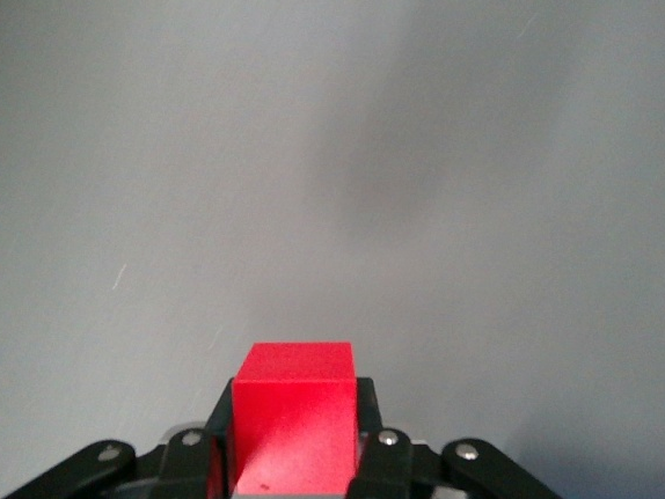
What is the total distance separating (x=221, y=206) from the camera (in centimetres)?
26.7

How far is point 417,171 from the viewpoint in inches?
10.96

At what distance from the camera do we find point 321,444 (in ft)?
0.440

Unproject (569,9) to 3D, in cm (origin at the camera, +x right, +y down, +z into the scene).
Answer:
(14.5, -14.7, 27.6)

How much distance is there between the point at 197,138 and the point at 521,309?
0.234 m

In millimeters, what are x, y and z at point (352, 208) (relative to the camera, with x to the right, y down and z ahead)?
(12, -25, 277)

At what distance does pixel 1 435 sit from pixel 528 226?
36.1 cm

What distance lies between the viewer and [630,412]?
32.1cm

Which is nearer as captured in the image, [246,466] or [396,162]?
[246,466]

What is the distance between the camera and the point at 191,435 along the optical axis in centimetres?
11.8

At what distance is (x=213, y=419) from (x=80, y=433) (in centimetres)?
20.7

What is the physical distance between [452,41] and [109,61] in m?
0.200

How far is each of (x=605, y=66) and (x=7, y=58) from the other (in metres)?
0.354

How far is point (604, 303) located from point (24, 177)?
1.227 ft

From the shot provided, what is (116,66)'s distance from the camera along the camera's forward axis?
0.816 feet

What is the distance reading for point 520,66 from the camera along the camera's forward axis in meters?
0.277

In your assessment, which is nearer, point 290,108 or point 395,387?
point 290,108

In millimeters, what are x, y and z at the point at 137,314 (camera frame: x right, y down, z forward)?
(-120, 40, 272)

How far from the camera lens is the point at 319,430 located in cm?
13.4

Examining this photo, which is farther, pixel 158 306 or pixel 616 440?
pixel 616 440

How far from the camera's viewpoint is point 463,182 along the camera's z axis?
283 mm

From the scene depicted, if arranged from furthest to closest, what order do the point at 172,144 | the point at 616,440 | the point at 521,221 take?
1. the point at 616,440
2. the point at 521,221
3. the point at 172,144

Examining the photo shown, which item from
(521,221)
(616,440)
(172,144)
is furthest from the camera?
(616,440)
